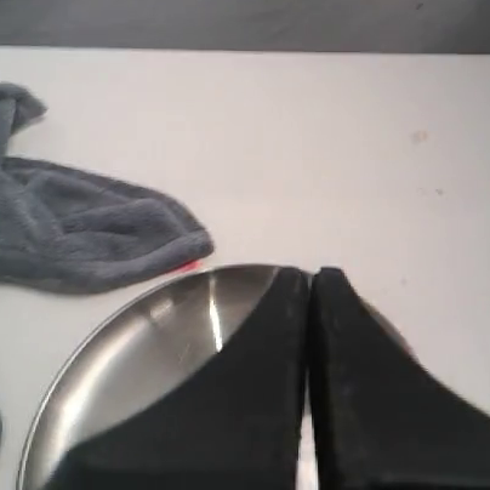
Prompt: Give me the range from the camera to the plate at pixel (146,369). Reply in plain English.
Response: Its depth is about 16.5 in.

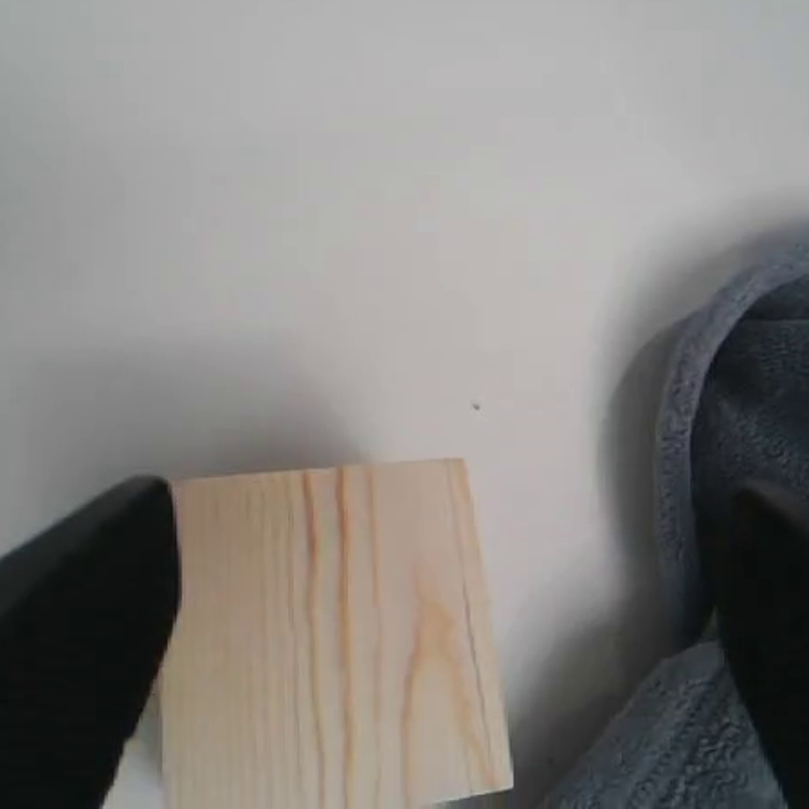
Prompt: Give me the range from the camera to the cube at pixel (330,629). Reply in plain English.
Response: Its depth is about 8.3 in.

